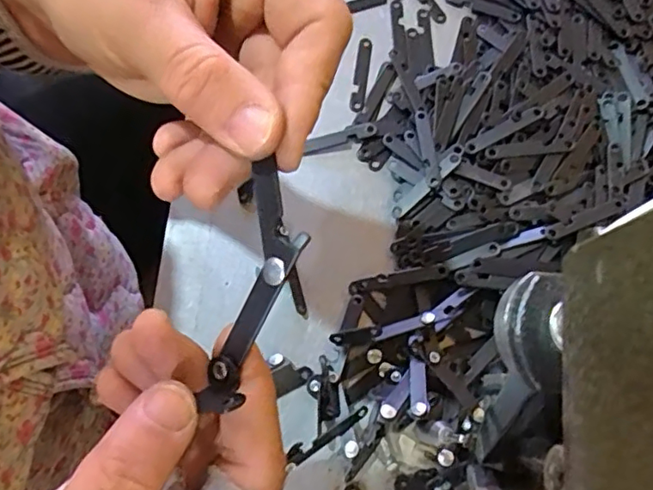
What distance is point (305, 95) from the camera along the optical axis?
0.169 m

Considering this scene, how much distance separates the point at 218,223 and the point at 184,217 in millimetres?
20

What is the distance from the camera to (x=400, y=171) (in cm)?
35.0

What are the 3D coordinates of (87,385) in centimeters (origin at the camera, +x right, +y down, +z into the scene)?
(-14.5, 8.5, 35.4)

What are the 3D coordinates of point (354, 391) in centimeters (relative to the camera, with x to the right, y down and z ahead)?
(1.5, 8.0, 31.8)

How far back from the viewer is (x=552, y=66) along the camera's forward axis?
0.370 metres

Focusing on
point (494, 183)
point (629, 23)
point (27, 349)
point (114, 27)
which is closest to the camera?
point (114, 27)

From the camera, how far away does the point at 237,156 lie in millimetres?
170

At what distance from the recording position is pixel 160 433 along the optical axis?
0.516 feet

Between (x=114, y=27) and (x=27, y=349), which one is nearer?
(x=114, y=27)

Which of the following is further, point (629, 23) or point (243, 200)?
point (629, 23)

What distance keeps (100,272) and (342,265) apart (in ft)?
0.613

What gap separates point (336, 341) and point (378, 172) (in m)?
0.107

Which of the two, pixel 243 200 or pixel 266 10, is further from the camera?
pixel 243 200

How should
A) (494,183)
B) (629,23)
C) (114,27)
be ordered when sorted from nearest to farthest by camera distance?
(114,27) < (494,183) < (629,23)

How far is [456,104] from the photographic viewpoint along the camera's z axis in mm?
356

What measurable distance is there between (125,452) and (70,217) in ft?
0.958

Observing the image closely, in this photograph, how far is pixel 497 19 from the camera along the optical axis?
38.7 cm

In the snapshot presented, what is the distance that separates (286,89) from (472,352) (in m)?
0.216

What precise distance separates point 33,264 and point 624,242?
276 mm

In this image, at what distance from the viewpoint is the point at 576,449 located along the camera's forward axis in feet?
0.291

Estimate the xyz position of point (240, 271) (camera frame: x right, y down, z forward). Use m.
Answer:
(-0.049, 0.015, 0.334)

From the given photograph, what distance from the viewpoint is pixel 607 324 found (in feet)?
0.280
